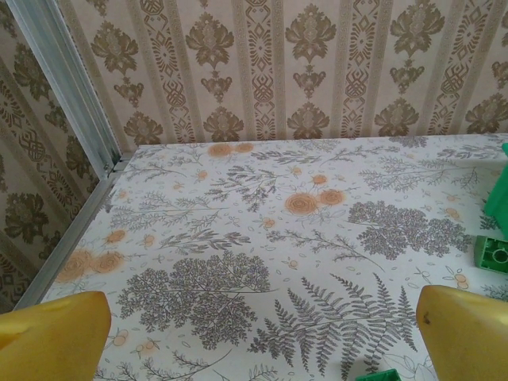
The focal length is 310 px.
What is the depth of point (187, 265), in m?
0.34
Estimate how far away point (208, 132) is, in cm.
53.4
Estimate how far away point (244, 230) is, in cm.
37.4
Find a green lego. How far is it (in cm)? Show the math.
Pixel: (490, 252)
Edges: (488, 269), (495, 239)
Apparent size = sqrt((495 - 488)^2 + (269 - 239)^2) = 31 px
True size: about 3.1 cm
Distance from the camera = focal length * true size / apparent size = 310 * 3.1 / 31 = 31.0 cm
